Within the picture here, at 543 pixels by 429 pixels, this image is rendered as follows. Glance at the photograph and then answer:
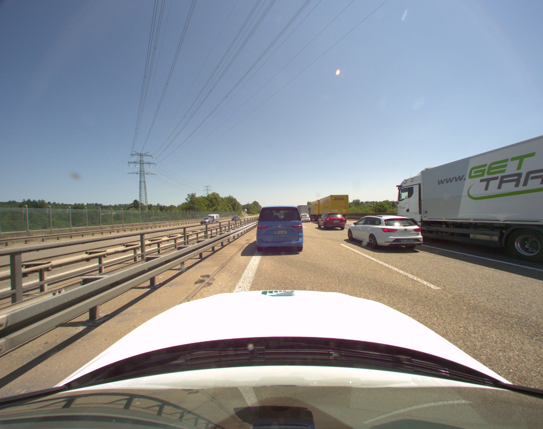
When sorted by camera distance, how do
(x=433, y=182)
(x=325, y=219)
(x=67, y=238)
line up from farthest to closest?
(x=67, y=238)
(x=325, y=219)
(x=433, y=182)

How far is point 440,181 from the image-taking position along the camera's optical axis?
9.08 metres

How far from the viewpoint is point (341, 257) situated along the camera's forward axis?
697 centimetres

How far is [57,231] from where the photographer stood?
2213 centimetres

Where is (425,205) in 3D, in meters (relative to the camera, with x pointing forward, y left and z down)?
(10.16, -7.49, -0.38)

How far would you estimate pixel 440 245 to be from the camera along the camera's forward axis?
9.21 meters

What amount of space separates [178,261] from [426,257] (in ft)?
24.9

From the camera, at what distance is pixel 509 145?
6478 millimetres

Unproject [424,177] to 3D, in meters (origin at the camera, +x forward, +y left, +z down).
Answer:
(10.20, -7.48, -1.79)

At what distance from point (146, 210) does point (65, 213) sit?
47.0 feet

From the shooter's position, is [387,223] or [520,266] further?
[387,223]

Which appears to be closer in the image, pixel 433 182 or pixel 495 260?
pixel 495 260

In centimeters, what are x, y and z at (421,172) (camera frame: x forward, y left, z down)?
(1036, -747, -205)

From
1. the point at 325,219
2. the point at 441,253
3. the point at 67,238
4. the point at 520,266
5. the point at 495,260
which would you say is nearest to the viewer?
the point at 520,266

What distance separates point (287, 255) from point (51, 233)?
28.0m

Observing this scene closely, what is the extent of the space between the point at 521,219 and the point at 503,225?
60.4 inches

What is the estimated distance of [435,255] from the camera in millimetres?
7035

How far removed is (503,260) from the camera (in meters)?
6.13

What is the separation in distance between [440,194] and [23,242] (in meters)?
33.1

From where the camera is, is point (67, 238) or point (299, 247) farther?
point (67, 238)

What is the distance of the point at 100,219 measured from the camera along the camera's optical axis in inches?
1093

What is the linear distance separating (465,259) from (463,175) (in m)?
3.62

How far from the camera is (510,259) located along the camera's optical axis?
6271 mm
